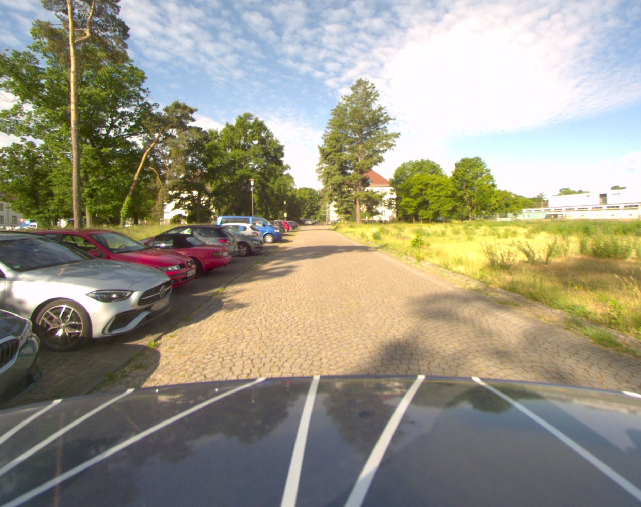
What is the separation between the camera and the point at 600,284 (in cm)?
722

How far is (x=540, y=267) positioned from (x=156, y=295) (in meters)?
10.2

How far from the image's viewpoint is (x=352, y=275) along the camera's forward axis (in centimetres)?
923

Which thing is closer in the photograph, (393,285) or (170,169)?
(393,285)

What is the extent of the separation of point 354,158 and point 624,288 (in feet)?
176

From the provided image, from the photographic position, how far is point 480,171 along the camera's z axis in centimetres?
4936

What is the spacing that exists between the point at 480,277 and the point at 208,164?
5788 centimetres

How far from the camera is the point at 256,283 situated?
869 cm

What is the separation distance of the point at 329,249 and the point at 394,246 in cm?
338

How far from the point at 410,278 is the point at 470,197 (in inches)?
1989

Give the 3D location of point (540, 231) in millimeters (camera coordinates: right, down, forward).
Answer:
(15720, -1641, 22280)

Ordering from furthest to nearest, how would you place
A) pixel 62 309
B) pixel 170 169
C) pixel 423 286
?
pixel 170 169
pixel 423 286
pixel 62 309

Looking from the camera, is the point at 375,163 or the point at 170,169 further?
the point at 375,163

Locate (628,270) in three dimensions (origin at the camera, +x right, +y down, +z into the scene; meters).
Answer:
(8.34, 0.44, 8.58)

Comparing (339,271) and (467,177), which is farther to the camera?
(467,177)

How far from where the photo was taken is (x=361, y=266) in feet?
35.8

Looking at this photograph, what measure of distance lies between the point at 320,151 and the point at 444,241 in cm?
4913

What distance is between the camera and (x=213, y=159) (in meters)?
60.5

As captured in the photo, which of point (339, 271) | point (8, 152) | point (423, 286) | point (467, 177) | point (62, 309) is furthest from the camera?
point (8, 152)

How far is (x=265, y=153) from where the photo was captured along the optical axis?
231 ft

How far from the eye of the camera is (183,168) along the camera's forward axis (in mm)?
45777

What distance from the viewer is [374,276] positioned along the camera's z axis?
353 inches

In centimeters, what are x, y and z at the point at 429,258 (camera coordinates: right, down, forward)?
(414, 16, 1188)
